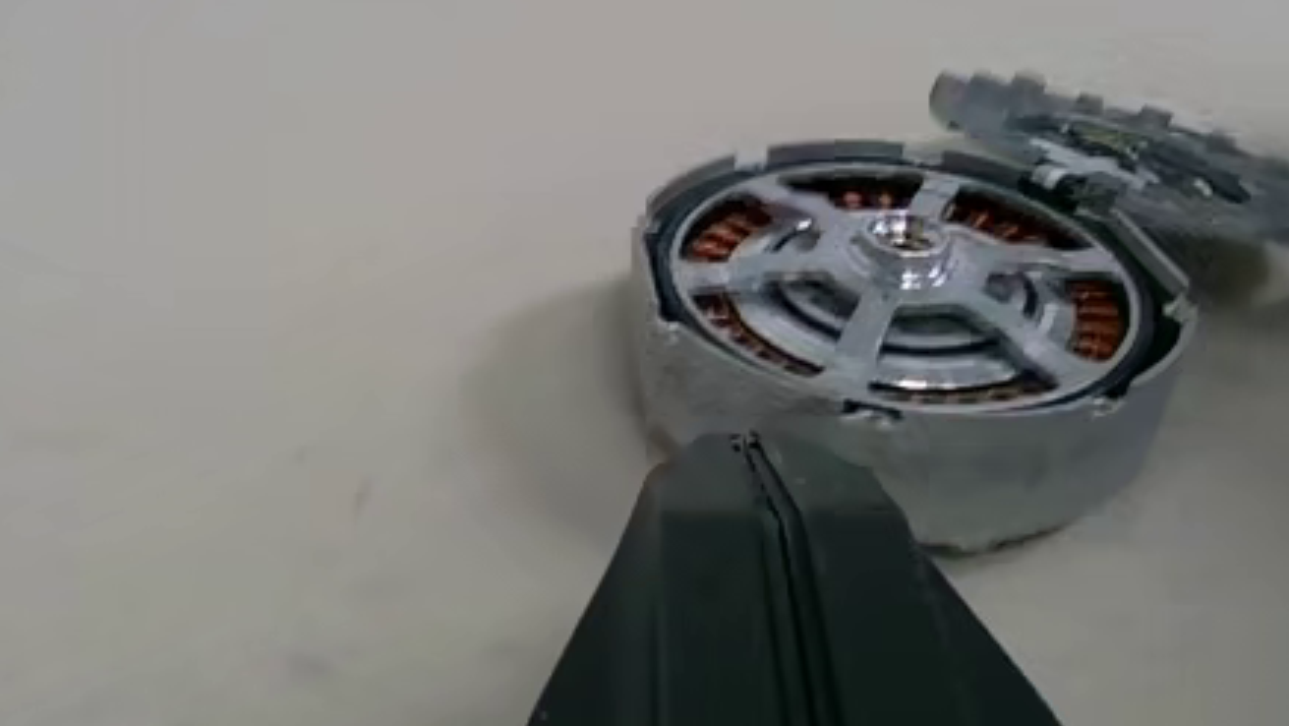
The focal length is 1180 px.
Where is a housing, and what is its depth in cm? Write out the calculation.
Location: (915, 352)
Endpoints: (644, 215), (1159, 420)
Size in pixels = sqrt((1159 - 644)^2 + (420 - 215)^2) = 554 px
True size ≈ 8.9 cm
Distance = focal length * true size / size in pixels = 1180 * 8.9 / 554 = 19.0 cm
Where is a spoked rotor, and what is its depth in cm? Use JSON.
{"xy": [915, 270], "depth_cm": 18.8}
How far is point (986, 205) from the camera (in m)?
0.22
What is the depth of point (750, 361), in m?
0.17
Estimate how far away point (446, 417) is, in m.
0.20
